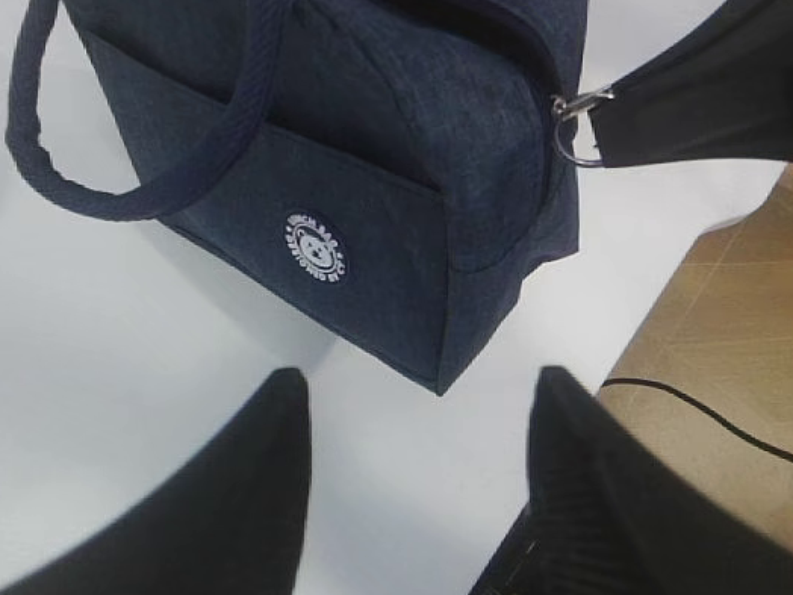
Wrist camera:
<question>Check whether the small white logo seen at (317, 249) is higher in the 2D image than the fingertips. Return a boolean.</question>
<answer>True</answer>
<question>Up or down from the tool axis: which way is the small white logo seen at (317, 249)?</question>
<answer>down</answer>
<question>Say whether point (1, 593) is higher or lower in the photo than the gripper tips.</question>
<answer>Lower</answer>
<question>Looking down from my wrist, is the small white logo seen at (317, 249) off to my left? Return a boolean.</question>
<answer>True</answer>
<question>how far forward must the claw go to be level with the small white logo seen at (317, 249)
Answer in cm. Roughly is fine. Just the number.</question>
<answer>16</answer>
